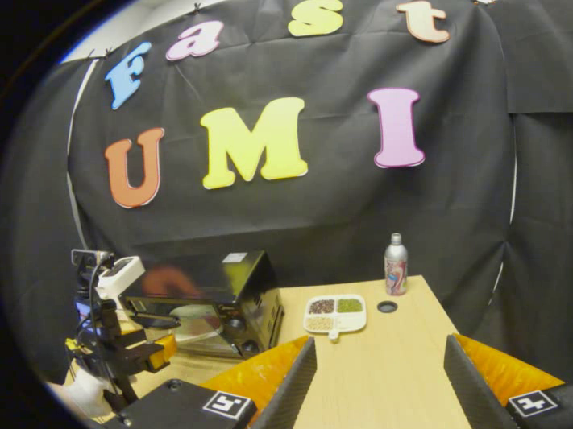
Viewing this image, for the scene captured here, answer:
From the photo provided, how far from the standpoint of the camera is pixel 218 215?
86.7 centimetres

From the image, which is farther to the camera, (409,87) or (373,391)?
(409,87)

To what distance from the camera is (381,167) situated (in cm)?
78.3

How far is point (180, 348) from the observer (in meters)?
0.56

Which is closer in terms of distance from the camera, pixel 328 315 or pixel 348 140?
pixel 328 315

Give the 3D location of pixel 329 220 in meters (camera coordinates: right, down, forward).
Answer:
(0.138, 0.021, 0.838)

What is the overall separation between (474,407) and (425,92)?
0.95 meters

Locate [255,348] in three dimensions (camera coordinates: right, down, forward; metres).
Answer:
(-0.087, 0.302, 0.474)

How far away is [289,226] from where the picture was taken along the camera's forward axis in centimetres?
85.6

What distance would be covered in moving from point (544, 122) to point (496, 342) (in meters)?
1.09

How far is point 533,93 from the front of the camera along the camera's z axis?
0.49 metres

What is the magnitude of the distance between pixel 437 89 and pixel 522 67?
1.275 ft

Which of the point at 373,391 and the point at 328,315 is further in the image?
the point at 328,315

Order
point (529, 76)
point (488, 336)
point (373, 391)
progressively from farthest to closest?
1. point (488, 336)
2. point (529, 76)
3. point (373, 391)

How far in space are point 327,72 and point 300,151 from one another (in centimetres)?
33.9

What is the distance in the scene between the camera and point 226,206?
0.86 m

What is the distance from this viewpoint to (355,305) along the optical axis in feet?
2.06

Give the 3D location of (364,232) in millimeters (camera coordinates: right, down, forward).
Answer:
(257, 66, 831)

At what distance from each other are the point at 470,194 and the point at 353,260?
505mm

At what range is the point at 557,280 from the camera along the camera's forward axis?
0.46 m

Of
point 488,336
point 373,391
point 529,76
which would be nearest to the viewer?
point 373,391

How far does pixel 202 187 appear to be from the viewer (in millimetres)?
858

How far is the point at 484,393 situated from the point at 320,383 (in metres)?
0.45
